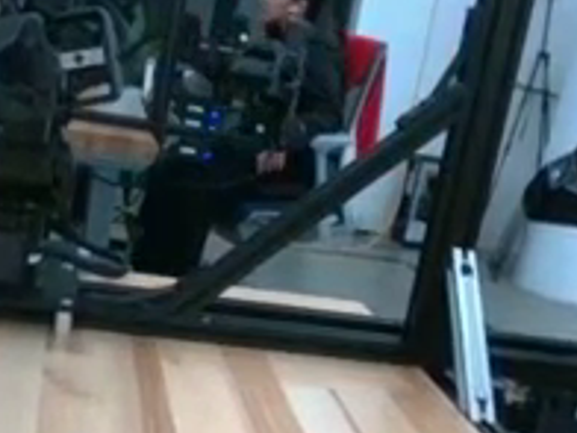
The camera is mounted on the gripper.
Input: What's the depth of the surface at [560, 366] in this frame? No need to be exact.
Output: Around 77 centimeters.
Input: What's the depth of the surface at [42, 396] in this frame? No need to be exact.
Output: Around 61 centimeters.
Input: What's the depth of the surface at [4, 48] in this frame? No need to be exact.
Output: Around 55 centimeters.
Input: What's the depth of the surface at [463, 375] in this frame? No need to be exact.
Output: Around 68 centimeters.
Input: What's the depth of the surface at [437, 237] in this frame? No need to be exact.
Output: Around 77 centimeters.
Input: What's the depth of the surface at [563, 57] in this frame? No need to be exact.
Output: Around 408 centimeters.
